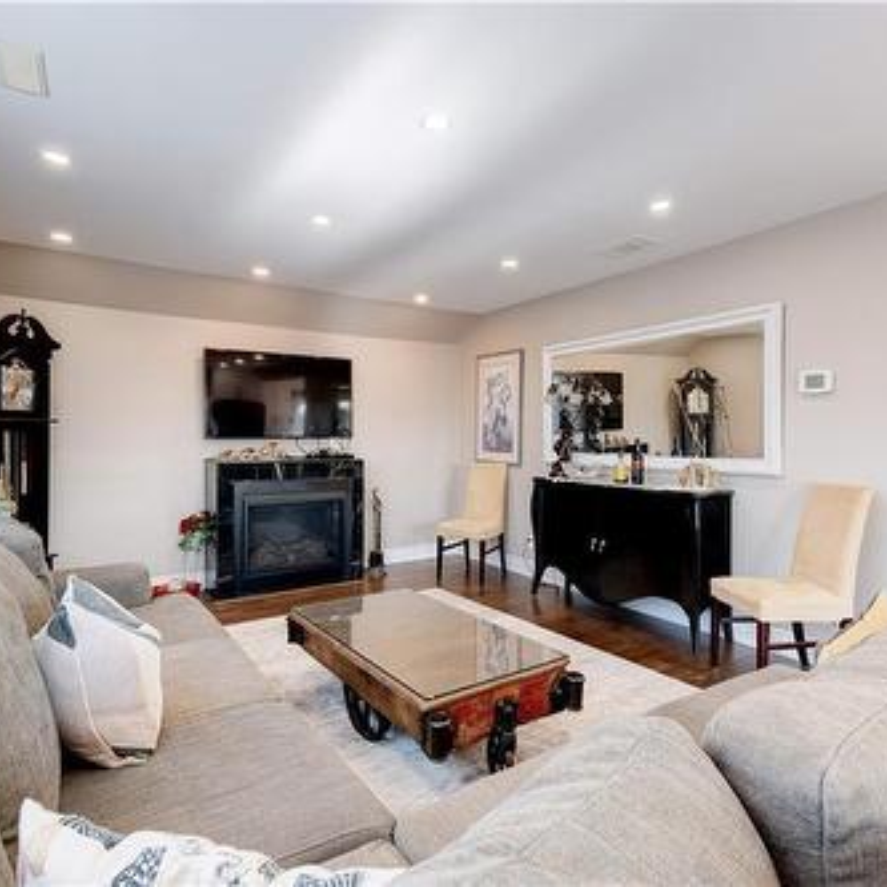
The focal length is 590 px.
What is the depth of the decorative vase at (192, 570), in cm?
480.5
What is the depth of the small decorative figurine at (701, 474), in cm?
381.1
